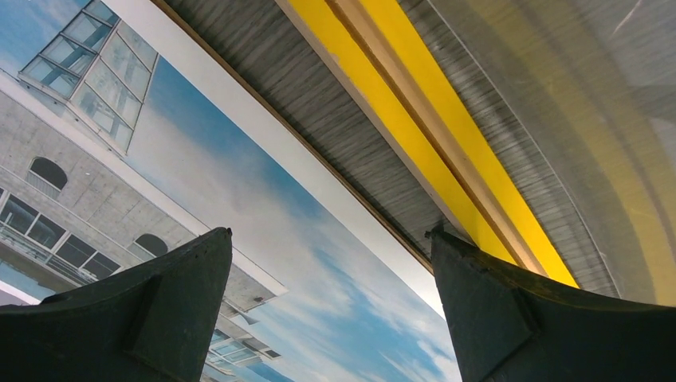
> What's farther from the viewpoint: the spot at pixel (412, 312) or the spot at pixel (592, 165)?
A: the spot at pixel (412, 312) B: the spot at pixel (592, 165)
A
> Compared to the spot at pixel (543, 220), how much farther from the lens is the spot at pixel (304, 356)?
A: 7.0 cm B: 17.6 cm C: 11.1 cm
C
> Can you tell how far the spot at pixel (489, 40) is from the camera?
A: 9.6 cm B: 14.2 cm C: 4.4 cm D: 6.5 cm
A
